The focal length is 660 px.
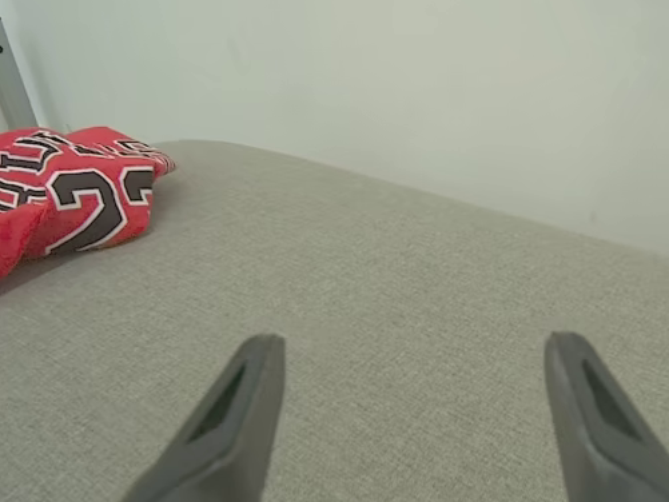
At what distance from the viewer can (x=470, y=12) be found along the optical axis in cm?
55.7

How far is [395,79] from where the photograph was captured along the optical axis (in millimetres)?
640

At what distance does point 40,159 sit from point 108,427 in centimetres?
19.8

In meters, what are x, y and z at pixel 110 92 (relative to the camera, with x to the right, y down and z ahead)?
(-0.315, -0.224, 0.997)

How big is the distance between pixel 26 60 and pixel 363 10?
0.69 meters

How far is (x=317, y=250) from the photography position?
1.215 feet

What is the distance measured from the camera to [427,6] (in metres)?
0.58

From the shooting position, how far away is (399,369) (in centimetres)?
27.1

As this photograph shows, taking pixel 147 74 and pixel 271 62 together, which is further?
pixel 147 74

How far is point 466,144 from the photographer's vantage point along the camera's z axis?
614 mm

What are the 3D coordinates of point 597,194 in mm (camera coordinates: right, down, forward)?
(225, -49, 541)

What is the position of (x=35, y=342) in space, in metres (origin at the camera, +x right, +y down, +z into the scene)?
(-0.137, 0.043, 0.324)

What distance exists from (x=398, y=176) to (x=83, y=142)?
32.4cm

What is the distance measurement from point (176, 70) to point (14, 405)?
0.66 metres

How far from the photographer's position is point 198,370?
28.6 cm

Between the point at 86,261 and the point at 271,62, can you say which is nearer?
the point at 86,261

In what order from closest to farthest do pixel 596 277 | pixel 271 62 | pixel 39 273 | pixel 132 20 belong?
1. pixel 596 277
2. pixel 39 273
3. pixel 271 62
4. pixel 132 20

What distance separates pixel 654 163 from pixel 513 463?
1.198 ft

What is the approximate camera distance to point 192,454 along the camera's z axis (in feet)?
0.27

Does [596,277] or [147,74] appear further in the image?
[147,74]

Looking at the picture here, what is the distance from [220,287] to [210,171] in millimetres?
191

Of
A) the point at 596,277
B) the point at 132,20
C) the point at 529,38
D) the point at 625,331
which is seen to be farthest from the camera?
the point at 132,20

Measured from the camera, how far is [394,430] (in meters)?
0.24
